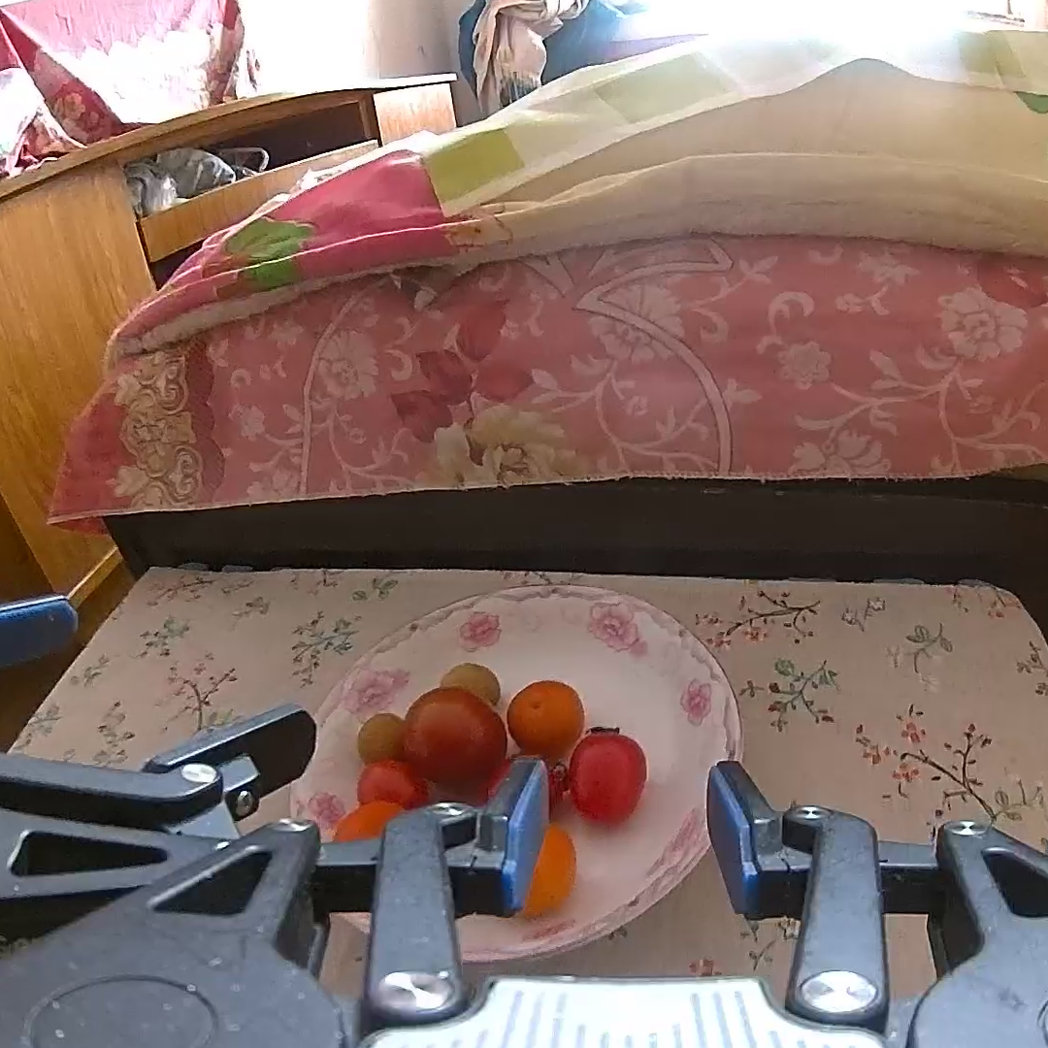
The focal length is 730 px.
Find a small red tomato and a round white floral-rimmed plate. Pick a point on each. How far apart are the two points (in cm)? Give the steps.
Small red tomato: pixel (609, 760), depth ≈ 26.8 cm
Round white floral-rimmed plate: pixel (642, 672), depth ≈ 31.8 cm
Difference across the image ≈ 3.2 cm
Depth difference = 31.8 - 26.8 = 5.0 cm
Straight-line distance = sqrt(difference across the image^2 + depth difference^2) = sqrt(3.2^2 + 5.0^2) = 5.9 cm
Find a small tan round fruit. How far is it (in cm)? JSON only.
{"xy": [383, 730], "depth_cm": 28.9}
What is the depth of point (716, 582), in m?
0.373
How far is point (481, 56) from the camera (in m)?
2.018
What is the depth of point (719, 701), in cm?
27.9
